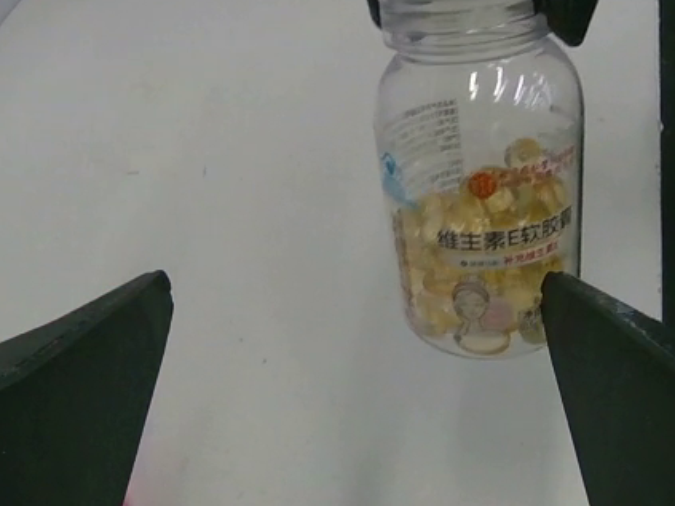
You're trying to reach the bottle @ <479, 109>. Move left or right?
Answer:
right
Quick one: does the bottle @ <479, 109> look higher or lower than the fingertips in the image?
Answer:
higher
